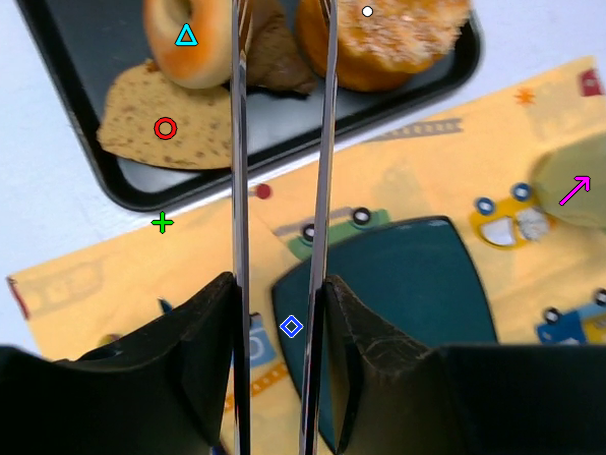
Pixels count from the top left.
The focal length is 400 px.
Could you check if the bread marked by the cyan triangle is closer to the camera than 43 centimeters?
Yes.
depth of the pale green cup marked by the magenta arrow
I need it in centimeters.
About 31.3 centimeters.
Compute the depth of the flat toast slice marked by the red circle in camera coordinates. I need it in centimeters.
I'd estimate 31.5 centimeters.
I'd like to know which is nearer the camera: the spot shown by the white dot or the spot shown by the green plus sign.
Looks like the spot shown by the white dot.
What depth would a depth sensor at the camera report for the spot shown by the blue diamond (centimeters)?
33.3 centimeters.
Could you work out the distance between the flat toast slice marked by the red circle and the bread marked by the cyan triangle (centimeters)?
approx 7.6 centimeters
